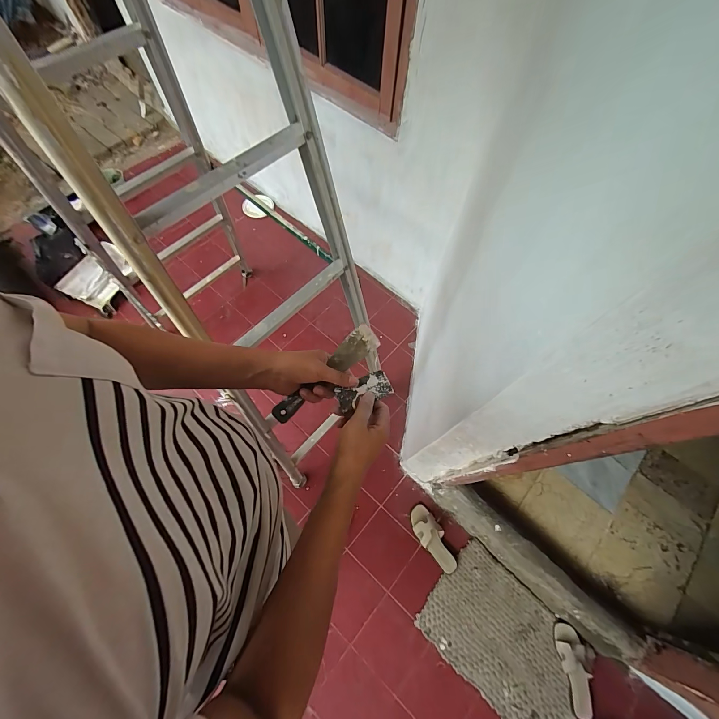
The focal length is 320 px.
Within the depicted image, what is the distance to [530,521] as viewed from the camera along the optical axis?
1268 millimetres

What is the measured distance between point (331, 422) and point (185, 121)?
105.1 centimetres

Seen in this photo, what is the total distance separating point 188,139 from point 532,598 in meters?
1.962

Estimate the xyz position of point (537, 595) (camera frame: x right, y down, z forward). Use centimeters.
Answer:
(66.5, 88.3, 121.8)

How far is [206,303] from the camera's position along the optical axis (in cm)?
169.1

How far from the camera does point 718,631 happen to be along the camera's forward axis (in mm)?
1101

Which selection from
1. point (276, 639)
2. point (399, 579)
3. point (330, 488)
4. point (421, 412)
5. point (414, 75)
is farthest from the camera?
point (421, 412)

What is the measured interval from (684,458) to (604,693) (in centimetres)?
100.1

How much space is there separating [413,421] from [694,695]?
3.684 feet

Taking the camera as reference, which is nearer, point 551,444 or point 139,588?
point 139,588

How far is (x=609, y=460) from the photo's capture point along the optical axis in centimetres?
143.9

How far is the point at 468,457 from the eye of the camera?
2.574ft

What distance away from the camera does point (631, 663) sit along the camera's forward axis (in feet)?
3.666

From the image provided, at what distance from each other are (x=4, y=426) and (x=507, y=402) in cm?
55.6

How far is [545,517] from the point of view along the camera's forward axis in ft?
4.301

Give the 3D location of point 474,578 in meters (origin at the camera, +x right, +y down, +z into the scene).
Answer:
(0.430, 0.816, 1.212)

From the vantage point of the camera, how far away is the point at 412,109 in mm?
1046

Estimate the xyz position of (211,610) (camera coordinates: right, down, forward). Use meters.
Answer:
(-0.101, 0.173, 0.223)

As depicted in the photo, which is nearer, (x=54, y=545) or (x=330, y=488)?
(x=54, y=545)

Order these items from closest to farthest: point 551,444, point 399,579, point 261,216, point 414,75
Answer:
1. point 551,444
2. point 414,75
3. point 399,579
4. point 261,216

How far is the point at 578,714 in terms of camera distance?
108.1 cm

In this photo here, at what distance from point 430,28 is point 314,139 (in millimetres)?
601
